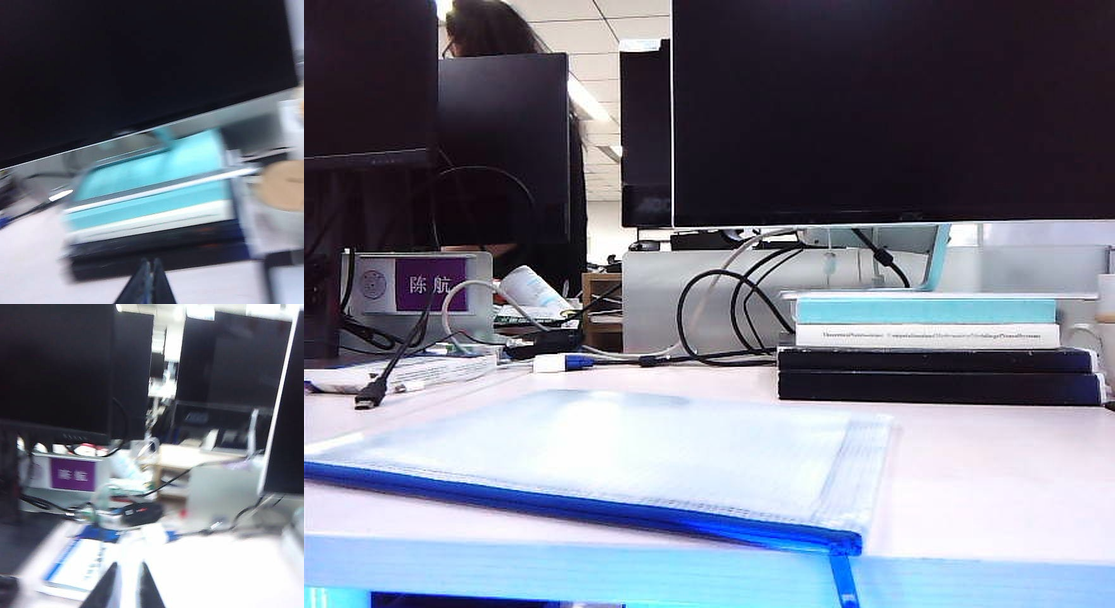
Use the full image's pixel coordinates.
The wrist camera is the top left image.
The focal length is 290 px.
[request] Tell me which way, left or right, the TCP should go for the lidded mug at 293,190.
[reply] Right.
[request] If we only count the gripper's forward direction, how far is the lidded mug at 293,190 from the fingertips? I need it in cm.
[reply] 22.8 cm.
